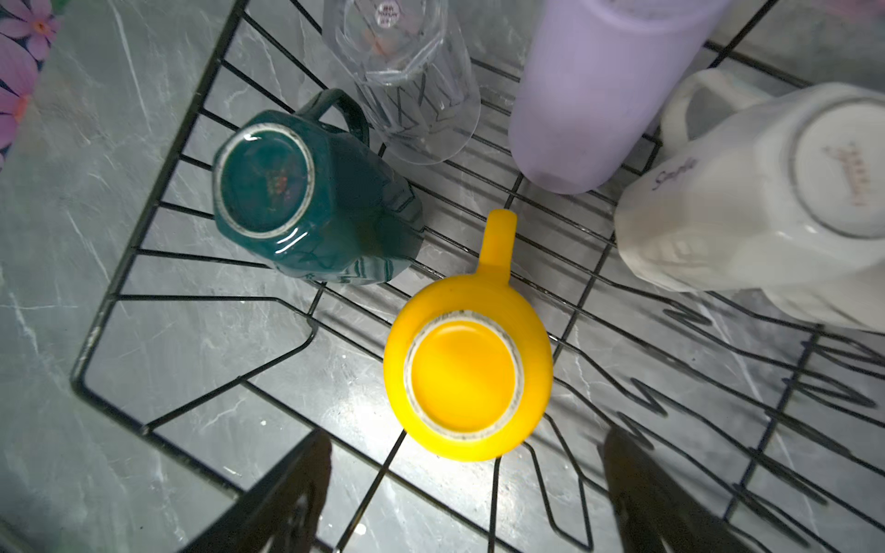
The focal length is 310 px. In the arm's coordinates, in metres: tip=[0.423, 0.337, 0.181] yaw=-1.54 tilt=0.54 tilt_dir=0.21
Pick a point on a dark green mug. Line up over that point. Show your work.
Dark green mug: at (315, 204)
Where the gripper would land: (468, 403)
Error right in the image ≈ -0.062 m
Error up in the image ≈ 0.078 m
Image right, in the arm's axes = (cos(yaw), sin(yaw)) = (cos(-1.54), sin(-1.54)) = (0.031, -1.000)
Image up, in the arm's axes = (-sin(yaw), cos(yaw)) = (1.000, 0.031)
Move = error right × image right + error up × image up = -0.062 × (0.031, -1.000) + 0.078 × (1.000, 0.031) = (0.076, 0.064) m
Target = tip + move = (0.423, 0.337) + (0.076, 0.064) = (0.499, 0.401) m
Length of the move = √(0.076² + 0.064²) = 0.099 m
Already lined up (within 0.02 m)? 0.099 ≥ 0.02, so no
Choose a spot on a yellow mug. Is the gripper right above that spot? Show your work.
Yellow mug: at (468, 360)
Where the gripper would land: (468, 403)
Error right in the image ≈ 0.001 m
Error up in the image ≈ 0.017 m
Image right, in the arm's axes = (cos(yaw), sin(yaw)) = (cos(-1.54), sin(-1.54)) = (0.031, -1.000)
Image up, in the arm's axes = (-sin(yaw), cos(yaw)) = (1.000, 0.031)
Move = error right × image right + error up × image up = 0.001 × (0.031, -1.000) + 0.017 × (1.000, 0.031) = (0.017, 0.000) m
Target = tip + move = (0.423, 0.337) + (0.017, 0.000) = (0.440, 0.337) m
Length of the move = √(0.017² + 0.000²) = 0.017 m
Lined up (within 0.02 m)? 0.017 < 0.02, so yes
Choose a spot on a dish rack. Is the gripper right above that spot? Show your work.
Dish rack: at (687, 314)
Where the gripper would land: (468, 403)
Error right in the image ≈ 0.157 m
Error up in the image ≈ 0.030 m
Image right, in the arm's axes = (cos(yaw), sin(yaw)) = (cos(-1.54), sin(-1.54)) = (0.031, -1.000)
Image up, in the arm's axes = (-sin(yaw), cos(yaw)) = (1.000, 0.031)
Move = error right × image right + error up × image up = 0.157 × (0.031, -1.000) + 0.030 × (1.000, 0.031) = (0.035, -0.156) m
Target = tip + move = (0.423, 0.337) + (0.035, -0.156) = (0.458, 0.181) m
Length of the move = √(0.035² + (-0.156)²) = 0.160 m
Lined up (within 0.02 m)? 0.160 ≥ 0.02, so no
